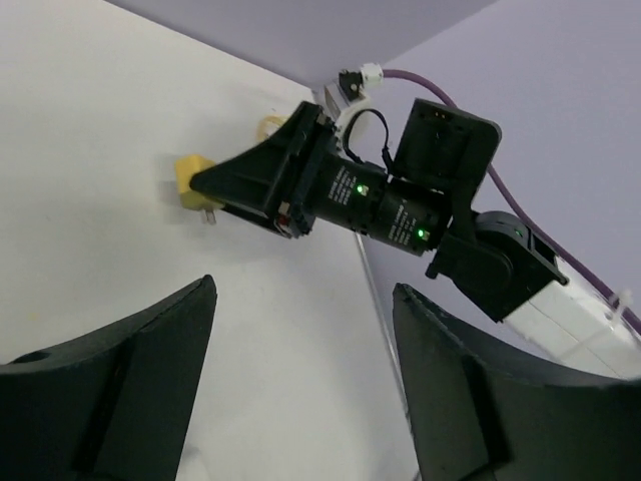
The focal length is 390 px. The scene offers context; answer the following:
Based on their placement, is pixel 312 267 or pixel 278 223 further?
pixel 312 267

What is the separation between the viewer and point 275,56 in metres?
0.590

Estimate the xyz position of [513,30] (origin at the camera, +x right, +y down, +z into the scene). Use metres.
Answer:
(0.302, -0.331, 0.603)

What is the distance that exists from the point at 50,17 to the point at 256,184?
24.1 centimetres

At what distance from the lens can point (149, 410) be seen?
0.309 ft

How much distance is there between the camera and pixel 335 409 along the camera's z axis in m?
0.524

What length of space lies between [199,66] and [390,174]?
314 mm

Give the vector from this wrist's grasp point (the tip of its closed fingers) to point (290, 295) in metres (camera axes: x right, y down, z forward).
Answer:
(-0.031, 0.050, 0.363)

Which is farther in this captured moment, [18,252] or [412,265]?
[412,265]

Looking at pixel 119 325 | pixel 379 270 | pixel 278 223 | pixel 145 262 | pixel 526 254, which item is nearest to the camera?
pixel 119 325

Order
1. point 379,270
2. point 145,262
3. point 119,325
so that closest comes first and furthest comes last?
point 119,325, point 145,262, point 379,270

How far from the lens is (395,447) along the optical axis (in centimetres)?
63.0

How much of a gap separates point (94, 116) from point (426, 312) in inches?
14.23

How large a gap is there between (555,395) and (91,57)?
1.461 feet

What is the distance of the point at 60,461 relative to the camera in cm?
6.6

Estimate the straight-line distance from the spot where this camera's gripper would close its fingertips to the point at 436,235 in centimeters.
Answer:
18.5

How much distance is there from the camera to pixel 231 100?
0.521 metres

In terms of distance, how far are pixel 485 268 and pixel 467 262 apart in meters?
0.013

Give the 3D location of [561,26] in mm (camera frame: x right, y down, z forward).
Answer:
(357, -318, 570)

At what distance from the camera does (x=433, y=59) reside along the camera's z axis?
0.673m

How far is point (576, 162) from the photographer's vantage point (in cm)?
58.0

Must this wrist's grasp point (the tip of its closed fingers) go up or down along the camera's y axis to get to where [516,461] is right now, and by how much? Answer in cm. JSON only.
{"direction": "down", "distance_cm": 1.8}

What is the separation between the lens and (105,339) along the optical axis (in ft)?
0.286

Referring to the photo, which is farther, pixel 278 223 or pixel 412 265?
pixel 412 265

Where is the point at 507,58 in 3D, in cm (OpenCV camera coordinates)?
(29.7, -29.1, 61.2)

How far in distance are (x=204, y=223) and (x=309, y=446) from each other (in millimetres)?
290

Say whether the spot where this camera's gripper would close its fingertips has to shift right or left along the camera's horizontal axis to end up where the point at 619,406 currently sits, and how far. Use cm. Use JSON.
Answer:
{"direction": "right", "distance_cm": 3.9}
